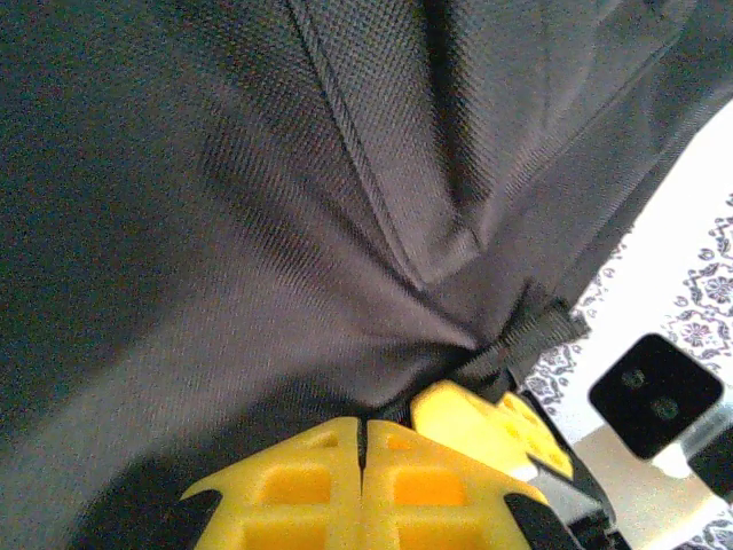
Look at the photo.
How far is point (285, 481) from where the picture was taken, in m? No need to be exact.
About 0.07 metres
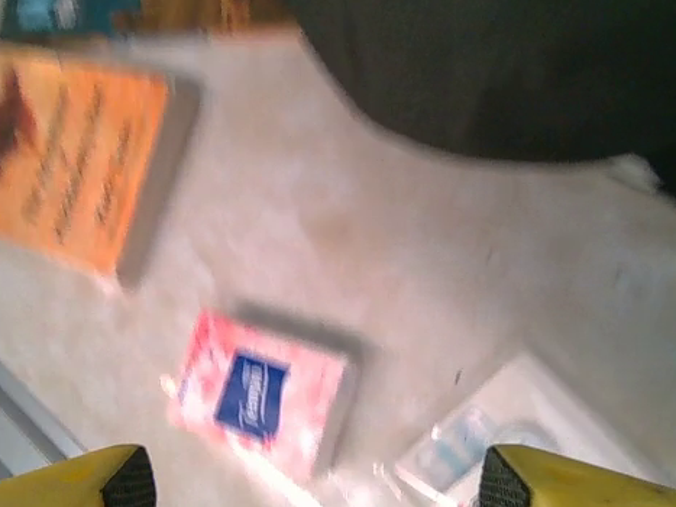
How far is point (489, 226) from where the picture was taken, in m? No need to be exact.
About 0.26 metres
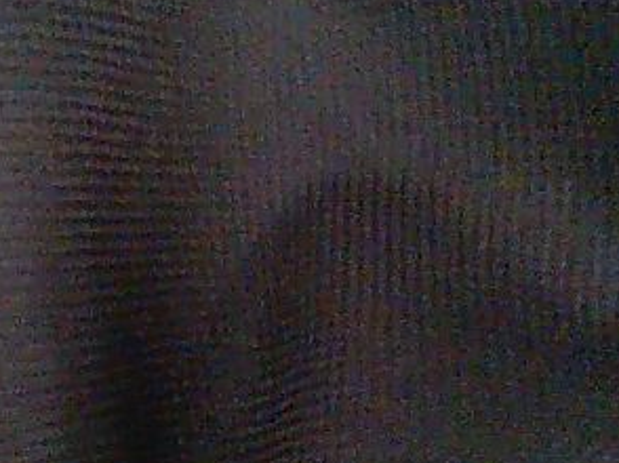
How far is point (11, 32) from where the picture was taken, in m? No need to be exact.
About 0.07 metres
